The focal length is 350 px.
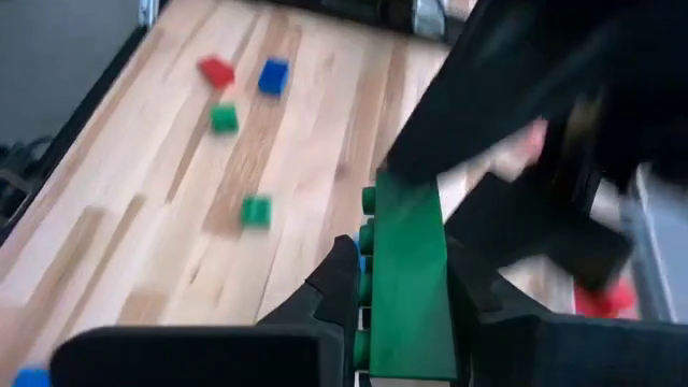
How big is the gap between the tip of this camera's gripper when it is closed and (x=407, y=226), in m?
0.019

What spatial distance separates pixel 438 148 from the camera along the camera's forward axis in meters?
0.087

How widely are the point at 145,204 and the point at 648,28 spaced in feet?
1.444

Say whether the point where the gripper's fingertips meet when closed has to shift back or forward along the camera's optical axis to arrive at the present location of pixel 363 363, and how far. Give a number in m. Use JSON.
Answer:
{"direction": "back", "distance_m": 0.035}

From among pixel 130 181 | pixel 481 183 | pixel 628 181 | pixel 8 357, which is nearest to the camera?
pixel 628 181

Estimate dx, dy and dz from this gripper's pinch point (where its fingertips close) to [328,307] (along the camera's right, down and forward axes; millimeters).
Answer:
(-14, 2, -44)

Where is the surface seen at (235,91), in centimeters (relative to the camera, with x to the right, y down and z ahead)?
(-15.9, -14.7, 48.8)

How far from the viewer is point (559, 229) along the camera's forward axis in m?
0.131

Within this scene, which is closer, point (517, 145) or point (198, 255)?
point (198, 255)

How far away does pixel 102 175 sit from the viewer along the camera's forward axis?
0.404 metres

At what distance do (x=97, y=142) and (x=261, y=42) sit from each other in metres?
0.272

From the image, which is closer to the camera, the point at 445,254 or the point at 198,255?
the point at 445,254

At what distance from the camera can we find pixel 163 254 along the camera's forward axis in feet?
1.227

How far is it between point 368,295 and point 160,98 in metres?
0.486

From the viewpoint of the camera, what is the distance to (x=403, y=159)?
0.090m

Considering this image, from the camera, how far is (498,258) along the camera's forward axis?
0.406 feet

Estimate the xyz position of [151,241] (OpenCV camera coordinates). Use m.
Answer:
(-0.216, 0.049, 0.378)

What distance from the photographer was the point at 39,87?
43.4 centimetres

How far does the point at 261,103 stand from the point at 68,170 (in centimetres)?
24.3

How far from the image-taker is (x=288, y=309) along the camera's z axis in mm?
65

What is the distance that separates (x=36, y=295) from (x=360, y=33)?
0.549 m

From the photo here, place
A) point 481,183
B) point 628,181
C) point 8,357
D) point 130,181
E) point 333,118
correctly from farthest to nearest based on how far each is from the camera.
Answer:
point 333,118 > point 130,181 > point 8,357 > point 481,183 > point 628,181

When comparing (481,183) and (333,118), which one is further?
(333,118)

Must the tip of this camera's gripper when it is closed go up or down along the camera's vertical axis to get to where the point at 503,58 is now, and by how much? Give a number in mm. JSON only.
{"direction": "up", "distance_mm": 56}

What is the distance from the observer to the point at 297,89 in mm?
506

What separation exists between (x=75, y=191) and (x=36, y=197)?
38mm

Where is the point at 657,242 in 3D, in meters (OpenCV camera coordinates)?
(0.387, 0.057, 0.432)
